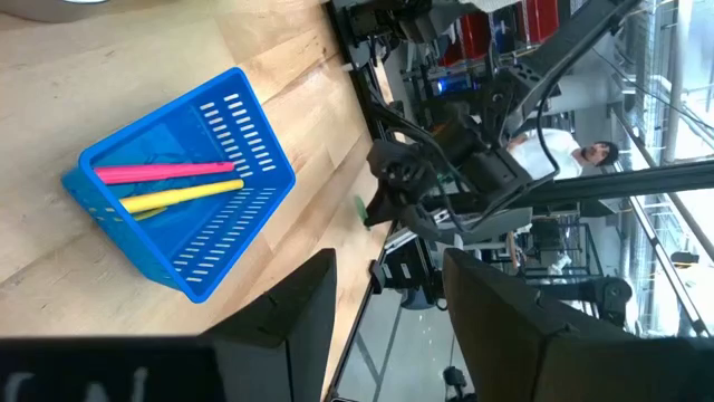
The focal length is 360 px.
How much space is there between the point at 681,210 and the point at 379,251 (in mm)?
4630

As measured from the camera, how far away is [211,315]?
31.0 centimetres

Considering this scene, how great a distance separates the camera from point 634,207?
14.184ft

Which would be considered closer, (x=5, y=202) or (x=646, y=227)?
(x=5, y=202)

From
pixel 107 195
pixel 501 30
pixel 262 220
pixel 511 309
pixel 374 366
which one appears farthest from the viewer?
pixel 501 30

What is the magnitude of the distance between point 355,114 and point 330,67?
3.71 inches

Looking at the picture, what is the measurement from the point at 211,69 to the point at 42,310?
23.5cm

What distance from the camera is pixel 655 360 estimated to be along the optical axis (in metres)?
0.039

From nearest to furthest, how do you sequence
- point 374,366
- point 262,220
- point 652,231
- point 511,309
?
1. point 511,309
2. point 262,220
3. point 374,366
4. point 652,231

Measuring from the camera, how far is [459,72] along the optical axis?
12.718 ft

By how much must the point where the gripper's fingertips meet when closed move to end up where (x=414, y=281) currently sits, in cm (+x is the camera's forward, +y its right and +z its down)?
(74.8, 11.9, 16.4)

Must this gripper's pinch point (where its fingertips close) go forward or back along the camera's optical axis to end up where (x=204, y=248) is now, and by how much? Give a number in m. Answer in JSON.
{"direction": "forward", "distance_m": 0.171}

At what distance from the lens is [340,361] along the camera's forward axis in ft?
1.630

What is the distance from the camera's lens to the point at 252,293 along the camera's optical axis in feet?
1.178

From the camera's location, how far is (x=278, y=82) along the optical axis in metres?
0.436

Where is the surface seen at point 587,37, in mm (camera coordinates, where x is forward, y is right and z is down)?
(435, 277, -204)

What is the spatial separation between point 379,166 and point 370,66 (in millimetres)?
266

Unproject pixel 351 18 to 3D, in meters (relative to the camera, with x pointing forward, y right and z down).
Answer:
(0.582, -0.013, -0.301)

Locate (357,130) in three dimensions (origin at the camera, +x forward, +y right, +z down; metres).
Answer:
(0.629, -0.004, -0.130)

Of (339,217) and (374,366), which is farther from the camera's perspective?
(374,366)

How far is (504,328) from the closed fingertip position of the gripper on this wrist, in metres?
0.043

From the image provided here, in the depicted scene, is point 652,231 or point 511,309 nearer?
point 511,309

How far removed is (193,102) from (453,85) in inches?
158.12

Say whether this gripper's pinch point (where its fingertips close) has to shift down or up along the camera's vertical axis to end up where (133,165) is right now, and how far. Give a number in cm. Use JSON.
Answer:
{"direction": "up", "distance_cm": 4.7}

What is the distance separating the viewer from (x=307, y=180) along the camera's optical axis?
18.46 inches

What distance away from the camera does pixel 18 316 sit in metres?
0.196

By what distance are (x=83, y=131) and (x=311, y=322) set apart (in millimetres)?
247
